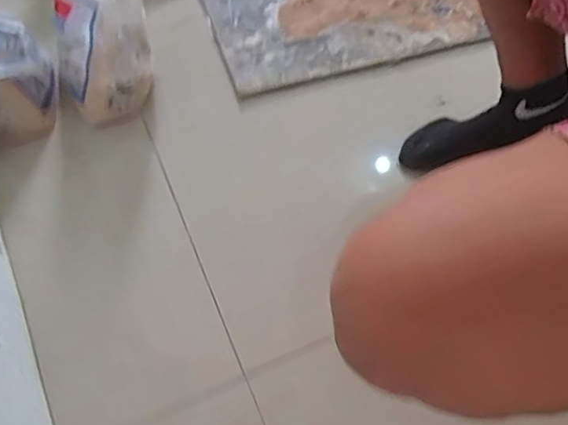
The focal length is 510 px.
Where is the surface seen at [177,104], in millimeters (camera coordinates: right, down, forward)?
(-162, -164, 777)

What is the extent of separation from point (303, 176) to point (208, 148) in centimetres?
14.6

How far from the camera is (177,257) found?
66.6 centimetres

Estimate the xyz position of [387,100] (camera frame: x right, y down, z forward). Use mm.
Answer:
(162, -174, 786)

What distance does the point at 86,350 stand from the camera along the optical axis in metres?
0.598

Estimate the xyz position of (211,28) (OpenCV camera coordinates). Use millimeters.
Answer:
(-120, -307, 853)

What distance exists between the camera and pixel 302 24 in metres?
0.863

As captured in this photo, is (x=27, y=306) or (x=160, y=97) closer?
(x=27, y=306)

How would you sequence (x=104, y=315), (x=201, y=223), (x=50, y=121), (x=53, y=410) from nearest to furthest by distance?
(x=53, y=410) → (x=104, y=315) → (x=201, y=223) → (x=50, y=121)

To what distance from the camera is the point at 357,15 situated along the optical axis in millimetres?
870

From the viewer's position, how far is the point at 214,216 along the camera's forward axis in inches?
27.63

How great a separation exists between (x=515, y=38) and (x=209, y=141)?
0.429m

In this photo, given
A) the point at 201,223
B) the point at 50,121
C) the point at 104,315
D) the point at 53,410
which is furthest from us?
the point at 50,121

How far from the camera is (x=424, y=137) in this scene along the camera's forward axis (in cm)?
70.4

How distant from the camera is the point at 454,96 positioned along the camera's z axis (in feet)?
2.550

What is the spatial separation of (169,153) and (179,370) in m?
0.315

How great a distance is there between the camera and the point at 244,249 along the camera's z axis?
26.77 inches

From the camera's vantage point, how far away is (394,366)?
0.920 ft

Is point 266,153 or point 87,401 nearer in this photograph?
point 87,401

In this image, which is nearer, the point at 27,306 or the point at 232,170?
the point at 27,306

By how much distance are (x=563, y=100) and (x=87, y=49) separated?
0.605 metres

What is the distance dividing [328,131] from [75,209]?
37.5 cm

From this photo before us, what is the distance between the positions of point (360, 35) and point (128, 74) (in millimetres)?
378
